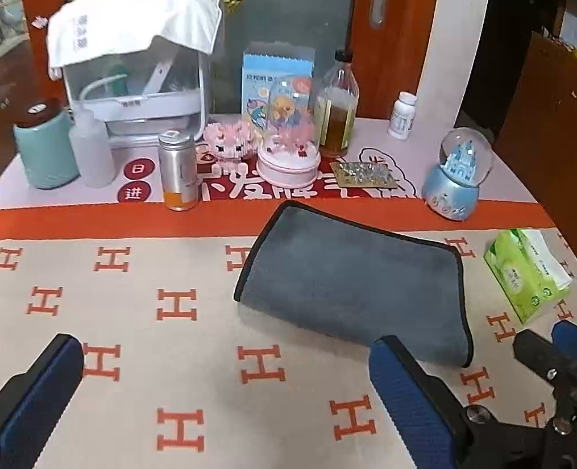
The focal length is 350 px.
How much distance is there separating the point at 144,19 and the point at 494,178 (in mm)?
768

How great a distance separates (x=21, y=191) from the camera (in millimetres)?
485

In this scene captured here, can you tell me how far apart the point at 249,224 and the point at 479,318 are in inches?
14.18

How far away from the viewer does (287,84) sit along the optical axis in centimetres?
55.6

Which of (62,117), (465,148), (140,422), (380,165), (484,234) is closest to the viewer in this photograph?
(140,422)

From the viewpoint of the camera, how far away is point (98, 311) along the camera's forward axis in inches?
14.22

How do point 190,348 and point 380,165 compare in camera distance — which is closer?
point 190,348

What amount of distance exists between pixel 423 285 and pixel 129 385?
379 mm

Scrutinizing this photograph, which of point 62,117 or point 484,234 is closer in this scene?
point 62,117

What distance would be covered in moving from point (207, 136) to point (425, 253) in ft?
1.242

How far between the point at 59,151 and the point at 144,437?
1.474ft

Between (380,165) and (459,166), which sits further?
(380,165)

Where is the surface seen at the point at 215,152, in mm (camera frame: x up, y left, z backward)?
(133, 115, -547)

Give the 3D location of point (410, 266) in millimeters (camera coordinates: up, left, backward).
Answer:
(-43, -171, -466)

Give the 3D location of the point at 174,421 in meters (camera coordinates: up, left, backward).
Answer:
(-0.183, 0.104, -0.293)

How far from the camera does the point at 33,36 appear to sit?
0.488 m

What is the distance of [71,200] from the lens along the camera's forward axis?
484 mm

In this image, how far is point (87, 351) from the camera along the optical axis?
32.4cm

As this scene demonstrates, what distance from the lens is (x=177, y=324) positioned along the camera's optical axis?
36.9 cm

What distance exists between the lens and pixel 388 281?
443 millimetres

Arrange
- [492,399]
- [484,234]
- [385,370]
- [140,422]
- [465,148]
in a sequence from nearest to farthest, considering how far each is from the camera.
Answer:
[385,370] < [140,422] < [492,399] < [465,148] < [484,234]

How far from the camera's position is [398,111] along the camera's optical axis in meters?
0.709

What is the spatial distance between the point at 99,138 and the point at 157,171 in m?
0.120
